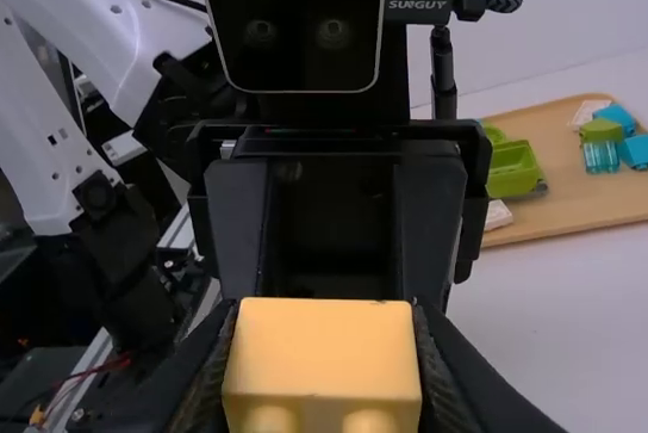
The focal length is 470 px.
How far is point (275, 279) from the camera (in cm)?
13.6
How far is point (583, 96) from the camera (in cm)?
64.2
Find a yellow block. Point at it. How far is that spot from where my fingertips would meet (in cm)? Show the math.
Where the fingertips would meet: pixel (326, 323), depth ≈ 9.5 cm
Yellow block: pixel (317, 366), depth ≈ 7.8 cm
Forward = object depth − fingertip depth = 7.8 − 9.5 = -1.7 cm
Right of the fingertips ≈ -0.2 cm
Down from the fingertips ≈ 0.1 cm
Distance = √(forward² + right² + down²) = √((-1.7)² + (-0.2)² + 0.1²) = 1.7 cm
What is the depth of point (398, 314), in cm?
8.4
